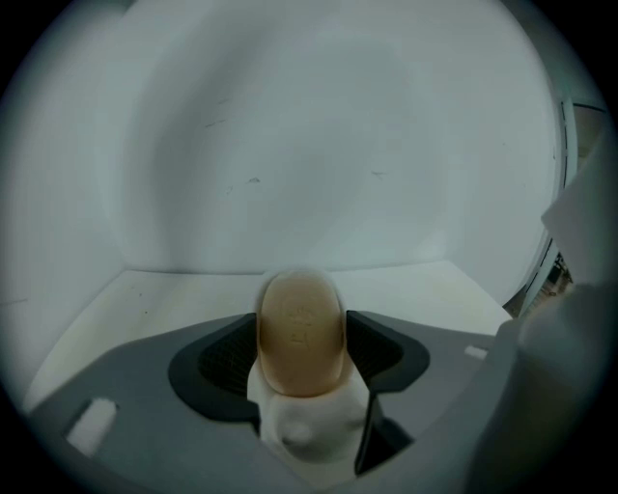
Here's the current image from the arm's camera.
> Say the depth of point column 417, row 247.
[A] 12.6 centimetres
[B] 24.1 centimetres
[B]
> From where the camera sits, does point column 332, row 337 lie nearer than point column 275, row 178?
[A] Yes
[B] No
[A]
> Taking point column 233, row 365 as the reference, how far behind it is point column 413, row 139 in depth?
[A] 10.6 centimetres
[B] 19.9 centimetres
[A]
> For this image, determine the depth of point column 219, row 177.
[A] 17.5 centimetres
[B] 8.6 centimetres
[A]
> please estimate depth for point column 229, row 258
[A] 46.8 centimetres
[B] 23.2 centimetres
[B]
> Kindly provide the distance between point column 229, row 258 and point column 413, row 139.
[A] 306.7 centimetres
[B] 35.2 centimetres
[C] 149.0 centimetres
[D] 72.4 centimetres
[B]
